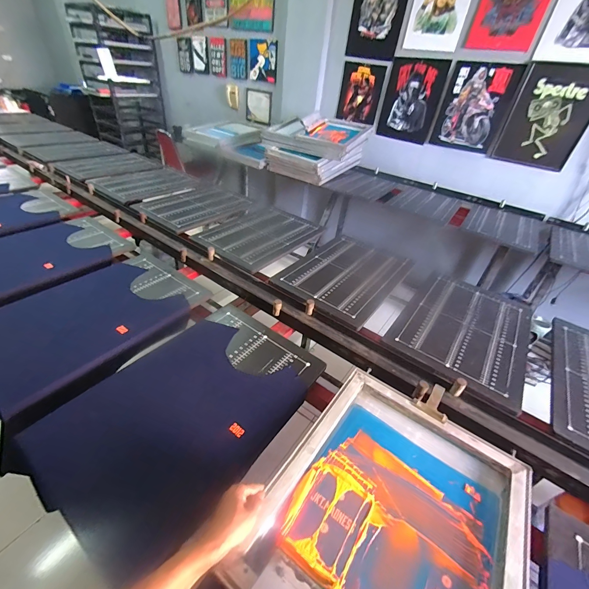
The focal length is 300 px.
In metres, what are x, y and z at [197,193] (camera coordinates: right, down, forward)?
(-0.572, -0.593, 1.745)

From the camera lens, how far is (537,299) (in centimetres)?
176.4

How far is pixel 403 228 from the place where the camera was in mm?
2334

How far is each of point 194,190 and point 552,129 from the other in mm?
2080

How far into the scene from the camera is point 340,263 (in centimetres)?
128.1

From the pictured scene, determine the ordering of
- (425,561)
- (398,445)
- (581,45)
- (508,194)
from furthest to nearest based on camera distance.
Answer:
1. (508,194)
2. (581,45)
3. (398,445)
4. (425,561)

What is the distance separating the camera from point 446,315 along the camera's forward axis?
104.5 centimetres

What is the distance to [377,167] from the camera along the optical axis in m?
2.27

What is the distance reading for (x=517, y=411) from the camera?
0.78m

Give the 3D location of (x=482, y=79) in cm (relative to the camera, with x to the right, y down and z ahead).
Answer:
(110.4, -126.0, 174.0)

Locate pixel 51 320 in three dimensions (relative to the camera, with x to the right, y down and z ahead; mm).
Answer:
(-739, 79, 905)

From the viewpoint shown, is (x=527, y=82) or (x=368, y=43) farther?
(x=368, y=43)

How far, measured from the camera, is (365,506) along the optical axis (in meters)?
0.56

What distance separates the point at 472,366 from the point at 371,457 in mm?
456

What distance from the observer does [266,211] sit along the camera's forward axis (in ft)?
5.41

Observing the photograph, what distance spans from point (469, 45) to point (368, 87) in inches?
24.67

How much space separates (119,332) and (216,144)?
208.7 cm

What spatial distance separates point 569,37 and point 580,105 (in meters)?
0.33

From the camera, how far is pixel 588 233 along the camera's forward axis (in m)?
1.73

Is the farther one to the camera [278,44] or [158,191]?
[278,44]

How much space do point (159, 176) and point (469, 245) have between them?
6.982ft

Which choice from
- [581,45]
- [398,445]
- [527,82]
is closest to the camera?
[398,445]

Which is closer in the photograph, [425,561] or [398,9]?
[425,561]
